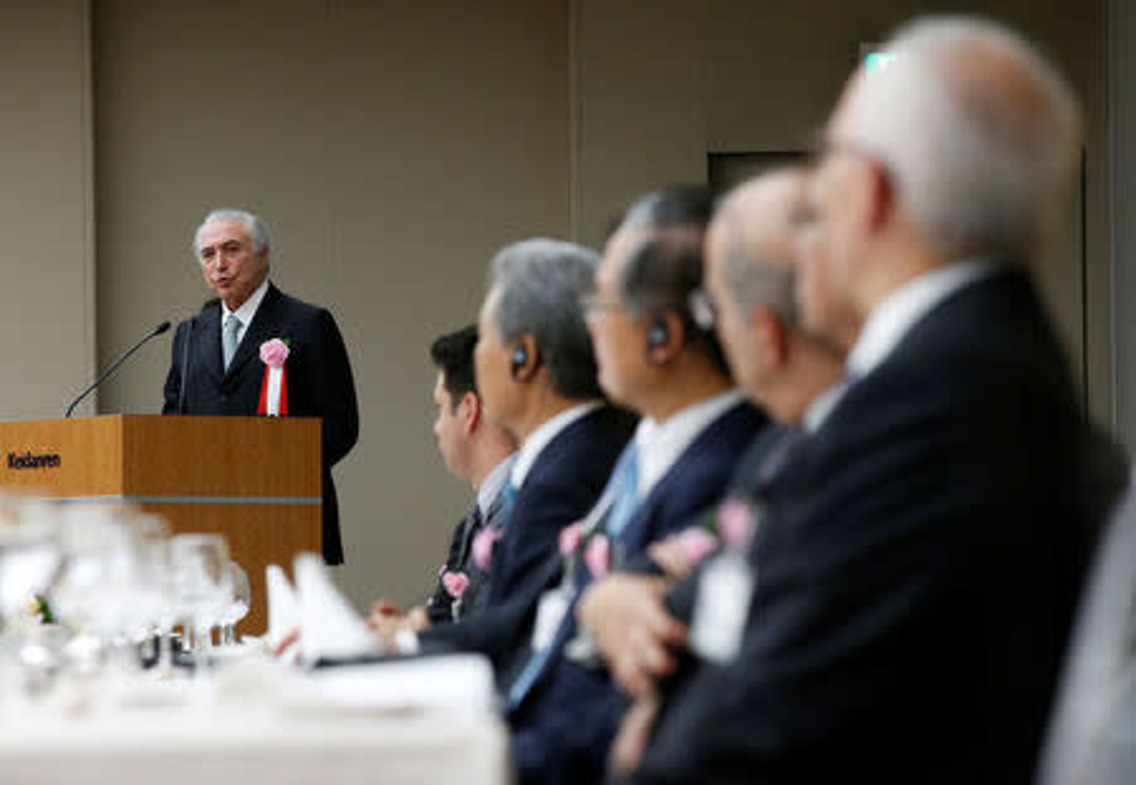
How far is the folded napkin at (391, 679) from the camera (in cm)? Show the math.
Edges: (303, 679), (494, 680)
True size ~ 21.5 cm
Size in pixels = sqrt((494 - 303)**2 + (680 - 679)**2) = 191 px
Focal length ~ 3450 px
Distance from the camera = focal length * true size / size in pixels = 3450 * 21.5 / 191 = 388.4 cm
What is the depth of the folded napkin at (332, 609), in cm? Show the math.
Edges: (313, 553), (313, 662)
True size ~ 13.9 cm
Size in pixels = 662 - 553 = 109 px
Distance from the camera = focal length * true size / size in pixels = 3450 * 13.9 / 109 = 440.0 cm
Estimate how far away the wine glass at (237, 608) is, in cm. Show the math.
Edges: (240, 565), (229, 645)
True size ~ 14.8 cm
Size in pixels = sqrt((240 - 229)**2 + (645 - 565)**2) = 81 px
Distance from the camera = focal length * true size / size in pixels = 3450 * 14.8 / 81 = 630.4 cm
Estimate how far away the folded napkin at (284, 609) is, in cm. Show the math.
Edges: (274, 564), (277, 644)
True size ~ 13.2 cm
Size in pixels = sqrt((277 - 274)**2 + (644 - 564)**2) = 80 px
Distance from the camera = focal length * true size / size in pixels = 3450 * 13.2 / 80 = 569.2 cm
